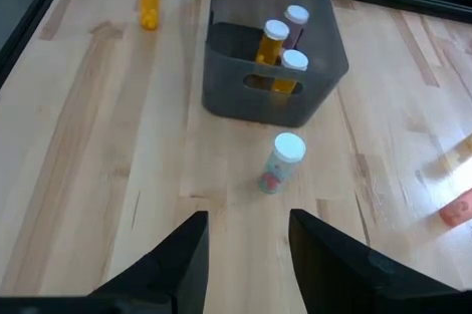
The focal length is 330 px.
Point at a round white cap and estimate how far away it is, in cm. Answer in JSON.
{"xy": [288, 142], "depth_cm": 26.6}
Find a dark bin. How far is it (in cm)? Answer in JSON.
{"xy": [241, 13], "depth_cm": 44.3}
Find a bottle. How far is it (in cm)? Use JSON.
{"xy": [294, 61], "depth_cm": 32.2}
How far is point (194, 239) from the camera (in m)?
0.08
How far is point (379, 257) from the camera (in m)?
0.07
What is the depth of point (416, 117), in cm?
41.5
